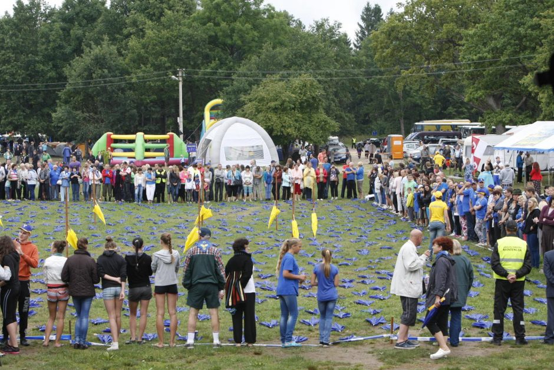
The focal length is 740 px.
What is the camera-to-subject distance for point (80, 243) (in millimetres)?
11469

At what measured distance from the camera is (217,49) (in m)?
70.0

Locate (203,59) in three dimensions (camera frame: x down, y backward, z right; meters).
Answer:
(-11.68, -69.25, -6.83)

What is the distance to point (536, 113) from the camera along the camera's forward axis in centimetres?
4866

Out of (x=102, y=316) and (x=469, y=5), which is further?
(x=469, y=5)

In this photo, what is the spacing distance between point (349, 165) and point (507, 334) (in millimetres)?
20996

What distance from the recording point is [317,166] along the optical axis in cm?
3484

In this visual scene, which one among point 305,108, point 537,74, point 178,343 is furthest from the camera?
point 305,108

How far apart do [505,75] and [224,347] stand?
41.7m

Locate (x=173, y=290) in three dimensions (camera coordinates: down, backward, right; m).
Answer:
(1.63, -11.56, -1.61)

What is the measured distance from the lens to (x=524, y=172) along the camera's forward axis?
4312cm

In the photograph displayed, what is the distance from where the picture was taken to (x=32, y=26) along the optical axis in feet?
238

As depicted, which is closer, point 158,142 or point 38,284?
point 38,284

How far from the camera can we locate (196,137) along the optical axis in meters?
70.7

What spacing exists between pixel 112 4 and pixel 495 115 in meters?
44.4

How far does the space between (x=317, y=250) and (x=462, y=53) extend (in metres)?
34.3

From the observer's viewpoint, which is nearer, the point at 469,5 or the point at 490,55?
the point at 490,55

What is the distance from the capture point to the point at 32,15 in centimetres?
7312

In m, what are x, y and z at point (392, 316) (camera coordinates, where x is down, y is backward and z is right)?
(2.34, -13.30, 2.07)

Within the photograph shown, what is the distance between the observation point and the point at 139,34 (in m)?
73.8

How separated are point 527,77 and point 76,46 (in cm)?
4864

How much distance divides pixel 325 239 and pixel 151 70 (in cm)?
4826

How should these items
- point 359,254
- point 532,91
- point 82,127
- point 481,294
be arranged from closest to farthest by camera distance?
point 481,294 → point 359,254 → point 532,91 → point 82,127
